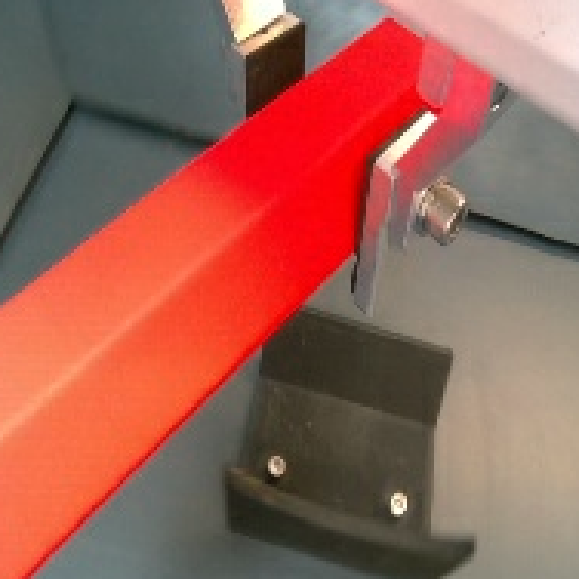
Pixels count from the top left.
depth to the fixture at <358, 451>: 30.0cm
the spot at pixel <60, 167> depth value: 39.0cm
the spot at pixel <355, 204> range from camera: 13.2cm
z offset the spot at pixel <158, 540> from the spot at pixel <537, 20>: 21.1cm
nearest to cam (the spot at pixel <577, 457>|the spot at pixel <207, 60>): the spot at pixel <577, 457>
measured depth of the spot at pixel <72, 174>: 38.8cm
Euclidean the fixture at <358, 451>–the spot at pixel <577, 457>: 15.1cm
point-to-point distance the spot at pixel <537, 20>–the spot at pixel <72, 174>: 38.6cm
